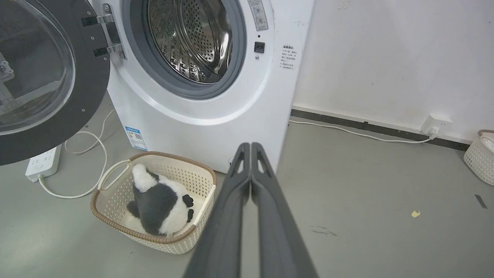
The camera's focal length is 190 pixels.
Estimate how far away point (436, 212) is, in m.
0.64
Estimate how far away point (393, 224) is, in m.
0.60
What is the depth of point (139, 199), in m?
0.54
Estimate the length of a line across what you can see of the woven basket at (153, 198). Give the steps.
Actual size: about 25.5 cm
Edge pixels: (135, 240), (173, 155)
Size in the image = sqrt((173 - 135)^2 + (240 - 155)^2) = 93 px
